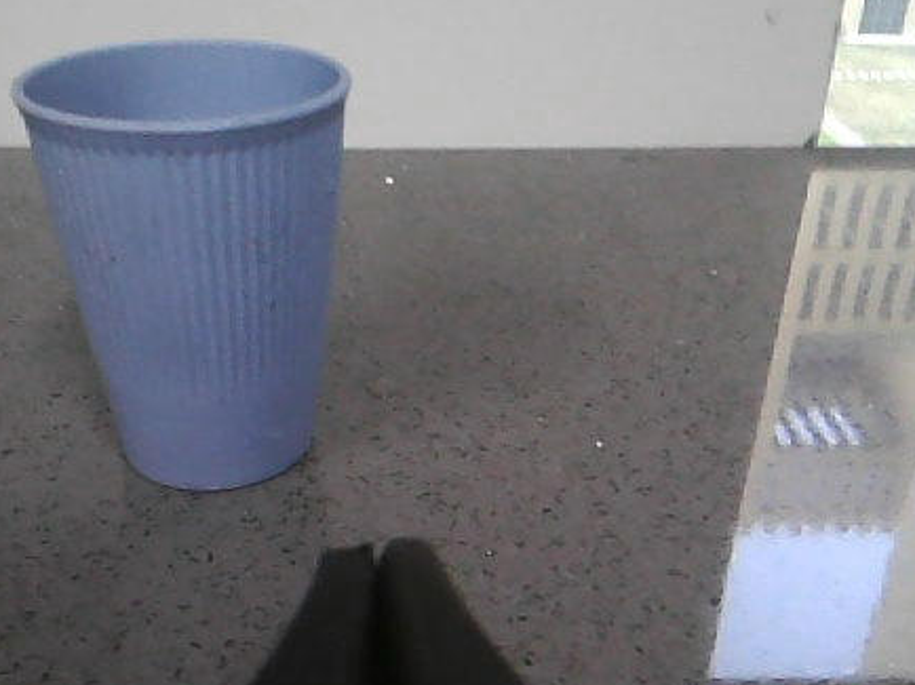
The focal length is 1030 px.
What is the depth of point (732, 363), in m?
0.351
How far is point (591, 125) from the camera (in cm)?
54.1
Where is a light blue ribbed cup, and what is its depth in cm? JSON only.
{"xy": [190, 157], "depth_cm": 22.7}
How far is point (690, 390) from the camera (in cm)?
33.5
